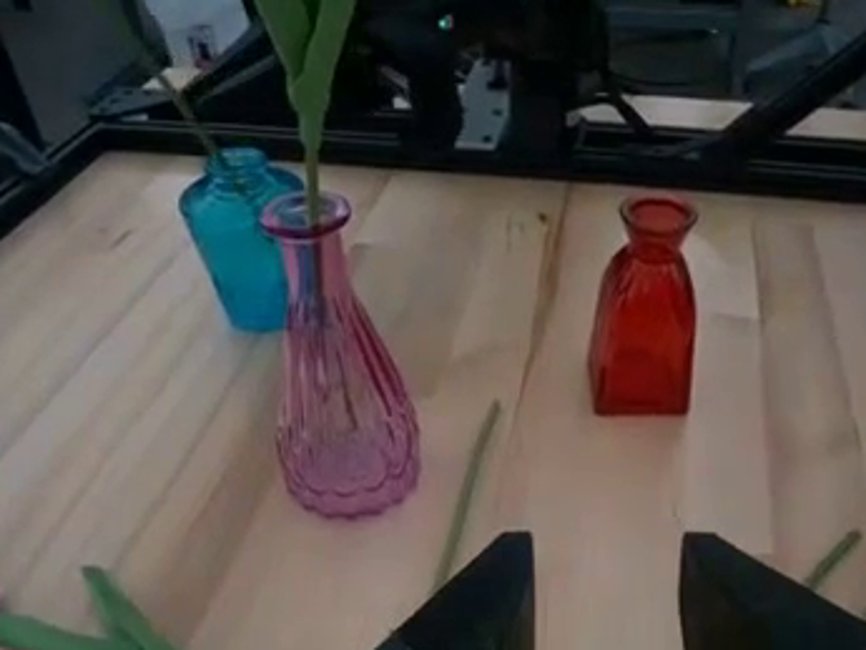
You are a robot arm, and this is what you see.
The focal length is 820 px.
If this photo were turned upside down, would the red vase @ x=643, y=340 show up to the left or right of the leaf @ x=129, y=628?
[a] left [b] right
[a] left
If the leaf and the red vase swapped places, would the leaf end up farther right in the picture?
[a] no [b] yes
[b] yes
